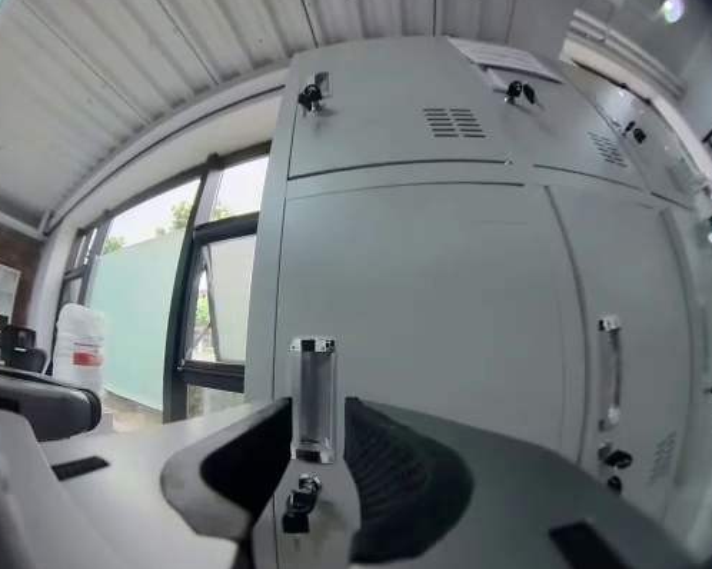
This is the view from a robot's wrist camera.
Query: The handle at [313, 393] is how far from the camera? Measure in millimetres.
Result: 160 millimetres
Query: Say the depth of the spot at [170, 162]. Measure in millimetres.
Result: 1204 millimetres
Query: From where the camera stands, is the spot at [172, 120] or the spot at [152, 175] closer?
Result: the spot at [172, 120]
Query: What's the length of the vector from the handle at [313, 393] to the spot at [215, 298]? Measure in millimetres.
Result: 1234 millimetres
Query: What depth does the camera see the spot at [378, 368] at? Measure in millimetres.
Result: 163 millimetres
